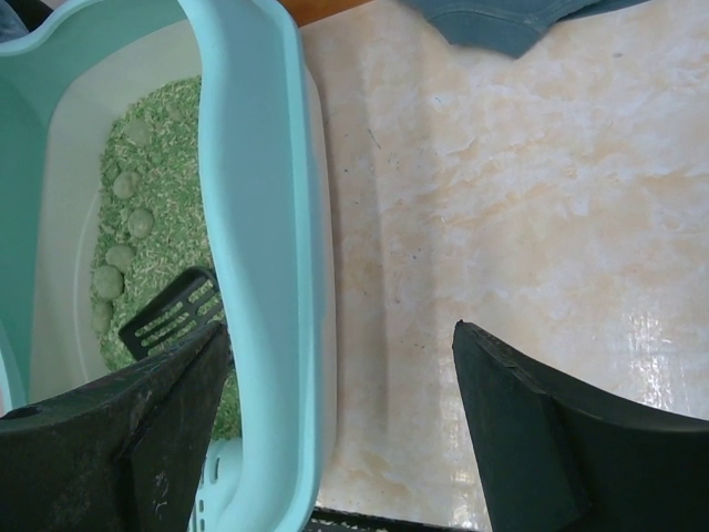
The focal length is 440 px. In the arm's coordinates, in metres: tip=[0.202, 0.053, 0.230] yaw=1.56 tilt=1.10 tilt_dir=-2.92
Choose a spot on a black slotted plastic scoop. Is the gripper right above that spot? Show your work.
Black slotted plastic scoop: pixel (188, 304)
Where the gripper would land: (462, 338)
Error right in the picture ≈ -0.264 m
Error up in the picture ≈ 0.034 m
Picture right, in the arm's axes = (cos(yaw), sin(yaw)) = (cos(1.56), sin(1.56)) = (0.011, 1.000)
Picture up, in the arm's axes = (-sin(yaw), cos(yaw)) = (-1.000, 0.011)
Move = error right × picture right + error up × picture up = -0.264 × (0.011, 1.000) + 0.034 × (-1.000, 0.011) = (-0.037, -0.264) m
New position = tip + move = (0.202, 0.053) + (-0.037, -0.264) = (0.165, -0.211) m
Length of the move = √((-0.037)² + (-0.264)²) = 0.267 m
Lined up (within 0.02 m)? 0.267 ≥ 0.02, so no
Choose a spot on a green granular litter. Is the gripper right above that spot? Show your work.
Green granular litter: pixel (151, 144)
Where the gripper would land: (462, 338)
Error right in the picture ≈ -0.337 m
Error up in the picture ≈ 0.220 m
Picture right, in the arm's axes = (cos(yaw), sin(yaw)) = (cos(1.56), sin(1.56)) = (0.011, 1.000)
Picture up, in the arm's axes = (-sin(yaw), cos(yaw)) = (-1.000, 0.011)
Move = error right × picture right + error up × picture up = -0.337 × (0.011, 1.000) + 0.220 × (-1.000, 0.011) = (-0.224, -0.335) m
New position = tip + move = (0.202, 0.053) + (-0.224, -0.335) = (-0.022, -0.282) m
Length of the move = √((-0.224)² + (-0.335)²) = 0.403 m
Lined up (within 0.02 m)? 0.403 ≥ 0.02, so no
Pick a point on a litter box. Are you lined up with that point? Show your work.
Litter box: pixel (100, 54)
Where the gripper would land: (462, 338)
Error right in the picture ≈ -0.326 m
Error up in the picture ≈ 0.279 m
Picture right, in the arm's axes = (cos(yaw), sin(yaw)) = (cos(1.56), sin(1.56)) = (0.011, 1.000)
Picture up, in the arm's axes = (-sin(yaw), cos(yaw)) = (-1.000, 0.011)
Move = error right × picture right + error up × picture up = -0.326 × (0.011, 1.000) + 0.279 × (-1.000, 0.011) = (-0.283, -0.323) m
New position = tip + move = (0.202, 0.053) + (-0.283, -0.323) = (-0.081, -0.270) m
Length of the move = √((-0.283)² + (-0.323)²) = 0.429 m
Lined up (within 0.02 m)? 0.429 ≥ 0.02, so no
